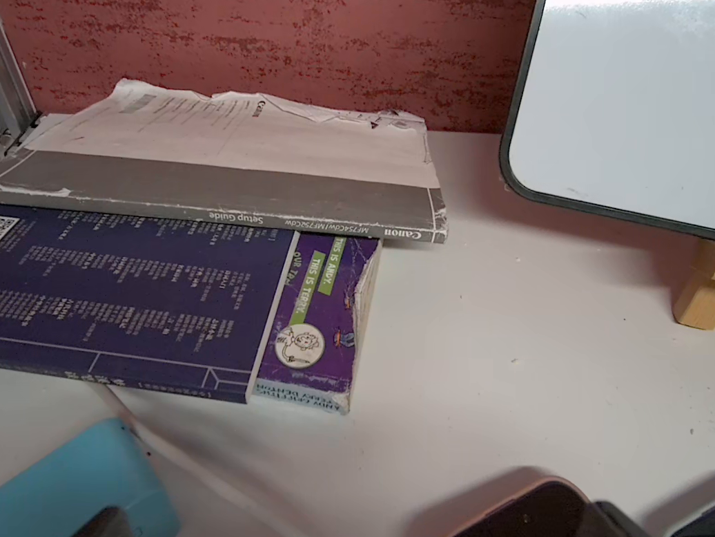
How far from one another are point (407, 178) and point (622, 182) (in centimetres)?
12.3

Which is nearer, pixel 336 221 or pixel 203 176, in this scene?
pixel 336 221

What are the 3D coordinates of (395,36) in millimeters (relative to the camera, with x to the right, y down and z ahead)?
(34, -191, 405)

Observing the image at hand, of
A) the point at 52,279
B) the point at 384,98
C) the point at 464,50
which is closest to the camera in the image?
the point at 52,279

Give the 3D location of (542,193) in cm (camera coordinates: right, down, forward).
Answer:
(10.4, -3.9, 26.2)

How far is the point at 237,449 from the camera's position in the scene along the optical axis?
20.5 cm

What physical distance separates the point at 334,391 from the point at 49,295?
149mm

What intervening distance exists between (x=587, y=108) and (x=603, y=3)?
0.048m

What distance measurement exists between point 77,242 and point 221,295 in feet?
0.296

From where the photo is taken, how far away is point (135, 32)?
1.345ft

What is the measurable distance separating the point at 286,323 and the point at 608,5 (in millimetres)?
221

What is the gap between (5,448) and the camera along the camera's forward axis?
205mm

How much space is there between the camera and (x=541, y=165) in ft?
0.849

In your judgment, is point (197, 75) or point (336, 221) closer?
point (336, 221)

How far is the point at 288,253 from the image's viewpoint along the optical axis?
0.259m

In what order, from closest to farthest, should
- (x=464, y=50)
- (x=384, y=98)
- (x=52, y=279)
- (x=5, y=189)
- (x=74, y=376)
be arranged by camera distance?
(x=74, y=376) < (x=52, y=279) < (x=5, y=189) < (x=464, y=50) < (x=384, y=98)

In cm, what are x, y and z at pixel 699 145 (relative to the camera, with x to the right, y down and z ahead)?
(17.6, -5.9, 23.9)

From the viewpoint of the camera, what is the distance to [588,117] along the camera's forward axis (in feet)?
0.810

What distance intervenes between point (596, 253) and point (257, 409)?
0.238 metres

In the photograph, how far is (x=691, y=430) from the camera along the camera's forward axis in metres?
0.228

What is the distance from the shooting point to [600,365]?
250 mm

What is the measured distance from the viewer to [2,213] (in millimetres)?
266

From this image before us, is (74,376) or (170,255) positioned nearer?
(74,376)
